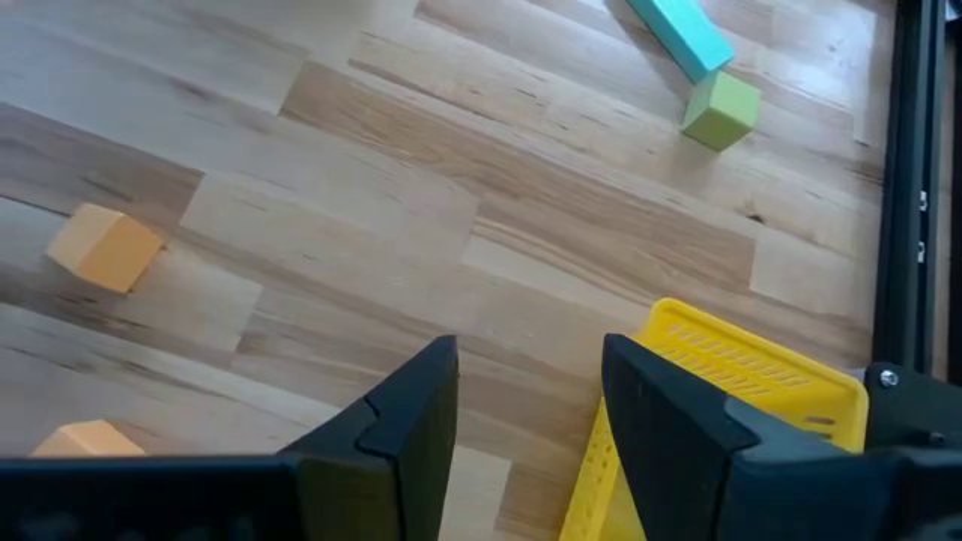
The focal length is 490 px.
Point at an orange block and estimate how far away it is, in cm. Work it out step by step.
Location: (105, 247)
Opposite edges: (83, 278), (126, 216)
Size in the image = √((126 - 83)² + (278 - 216)²) = 75 px
Actual size ≈ 3.1 cm
Depth = focal length × actual size / size in the image = 490 × 3.1 / 75 = 20.3 cm
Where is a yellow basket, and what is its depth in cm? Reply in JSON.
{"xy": [792, 388], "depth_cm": 24.5}
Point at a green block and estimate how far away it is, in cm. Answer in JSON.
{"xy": [726, 98], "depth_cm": 28.8}
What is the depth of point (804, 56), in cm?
35.2
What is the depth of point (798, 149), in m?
0.329
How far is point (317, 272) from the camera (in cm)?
24.9
